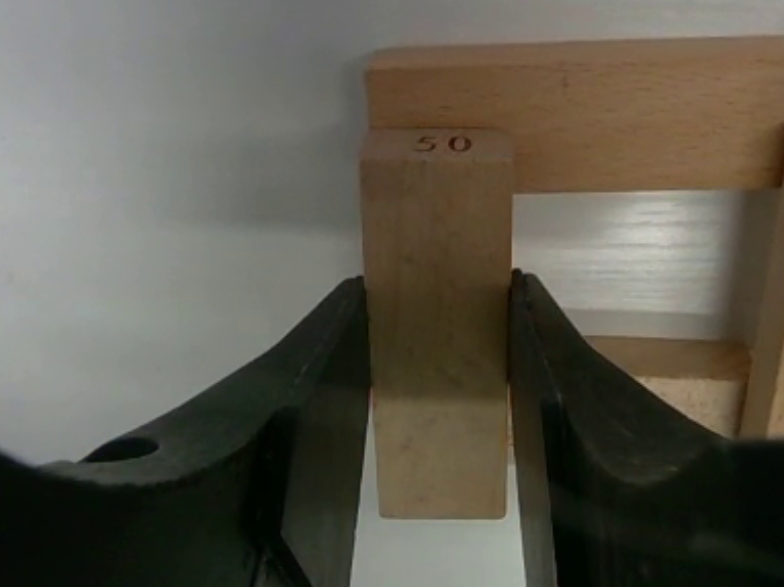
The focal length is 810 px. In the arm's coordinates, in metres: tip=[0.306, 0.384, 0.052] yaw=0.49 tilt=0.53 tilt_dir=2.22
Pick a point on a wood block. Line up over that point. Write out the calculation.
Wood block: at (611, 115)
Spot straight below the gripper: (442, 296)
Gap right in the image ≈ 0.030 m
Gap up in the image ≈ 0.033 m
Image right, in the arm's axes = (cos(yaw), sin(yaw)) = (cos(0.49), sin(0.49)) = (0.882, 0.471)
Image up, in the arm's axes = (-sin(yaw), cos(yaw)) = (-0.471, 0.882)
Move = gap right × image right + gap up × image up = 0.030 × (0.882, 0.471) + 0.033 × (-0.471, 0.882) = (0.011, 0.043) m
Target = tip + move = (0.306, 0.384) + (0.011, 0.043) = (0.317, 0.427) m
Length of the move = √(0.011² + 0.043²) = 0.044 m
Lined up before the move (within 0.02 m)? 0.044 ≥ 0.02, so no
